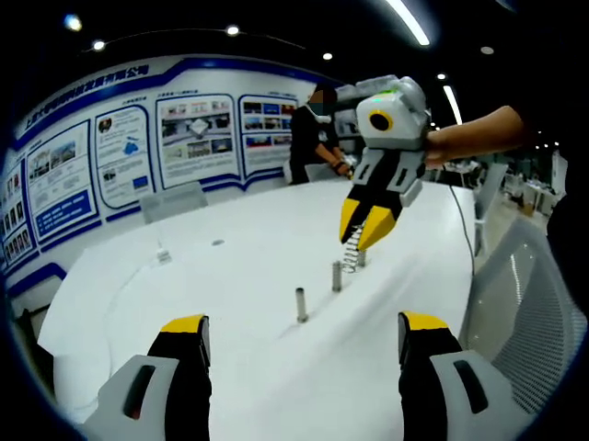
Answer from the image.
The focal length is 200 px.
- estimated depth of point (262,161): 2.44m
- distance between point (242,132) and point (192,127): 0.64m
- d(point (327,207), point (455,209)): 0.60m
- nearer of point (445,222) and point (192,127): Point (445,222)
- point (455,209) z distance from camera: 0.68m
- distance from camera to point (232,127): 2.04m
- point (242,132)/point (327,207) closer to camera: Point (327,207)
